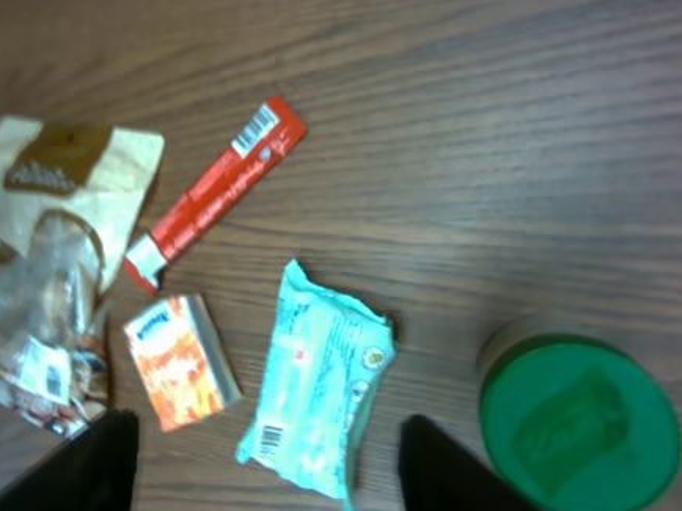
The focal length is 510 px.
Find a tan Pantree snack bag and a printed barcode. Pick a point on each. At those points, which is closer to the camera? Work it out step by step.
Tan Pantree snack bag: at (63, 173), depth ≈ 36.0 cm
Printed barcode: at (269, 433), depth ≈ 30.3 cm
Depths: 30.3 < 36.0
Answer: printed barcode
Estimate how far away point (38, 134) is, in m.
0.393
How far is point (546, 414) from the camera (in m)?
0.193
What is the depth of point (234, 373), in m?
0.336
